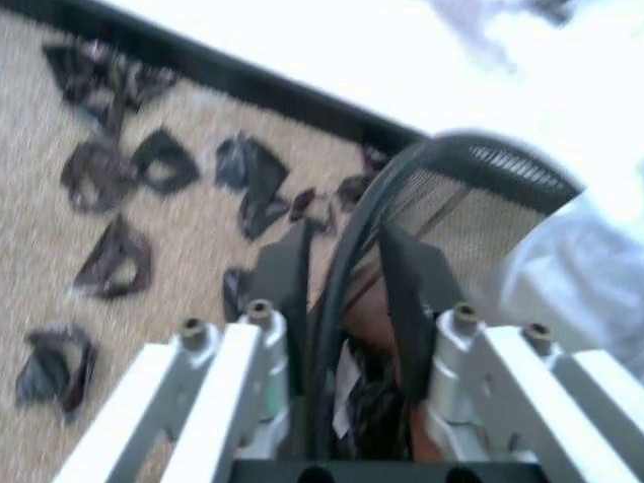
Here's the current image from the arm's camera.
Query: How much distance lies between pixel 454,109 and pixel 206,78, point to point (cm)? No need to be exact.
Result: Best guess: 33 cm.
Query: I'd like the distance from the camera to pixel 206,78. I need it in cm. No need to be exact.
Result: I'd estimate 41 cm.
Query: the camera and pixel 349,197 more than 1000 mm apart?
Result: Nope.
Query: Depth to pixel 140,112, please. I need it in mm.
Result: The camera is 374 mm from pixel 140,112.
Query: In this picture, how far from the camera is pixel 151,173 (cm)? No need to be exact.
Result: Estimated at 36 cm.
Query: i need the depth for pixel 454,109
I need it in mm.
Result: 443 mm or so.
